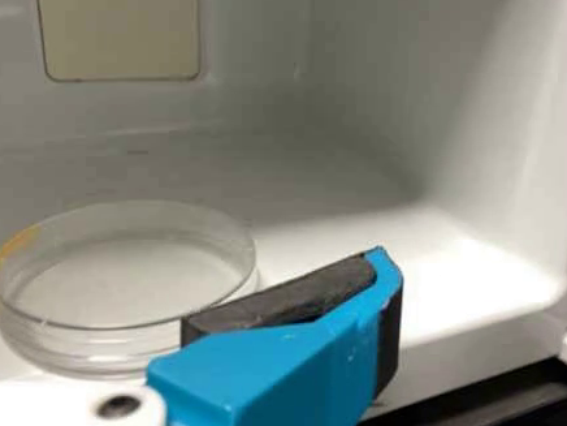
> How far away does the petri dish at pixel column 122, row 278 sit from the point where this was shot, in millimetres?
253 millimetres
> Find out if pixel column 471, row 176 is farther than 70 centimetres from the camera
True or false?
false
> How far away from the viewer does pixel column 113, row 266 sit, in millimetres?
261 millimetres
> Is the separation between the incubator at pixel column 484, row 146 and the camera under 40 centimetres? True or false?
true
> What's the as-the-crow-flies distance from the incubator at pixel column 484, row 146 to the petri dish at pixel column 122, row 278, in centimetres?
17.9 centimetres
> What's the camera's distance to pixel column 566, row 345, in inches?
10.4 inches
